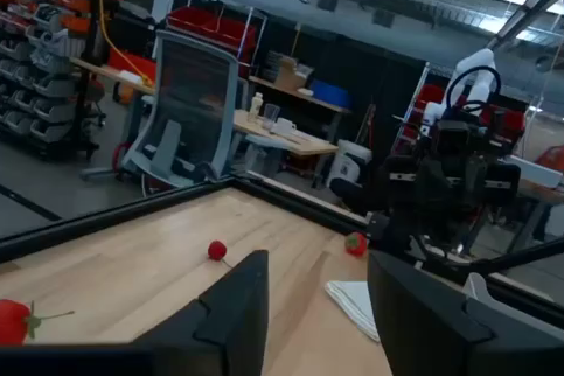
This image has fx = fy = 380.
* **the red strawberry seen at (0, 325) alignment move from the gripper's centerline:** 0.22 m left, then 0.12 m down
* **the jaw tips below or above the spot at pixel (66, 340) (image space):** above
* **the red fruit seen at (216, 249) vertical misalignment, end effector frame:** 0.17 m down
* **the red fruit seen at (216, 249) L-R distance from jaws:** 0.10 m left
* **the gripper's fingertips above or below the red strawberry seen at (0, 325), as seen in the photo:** above
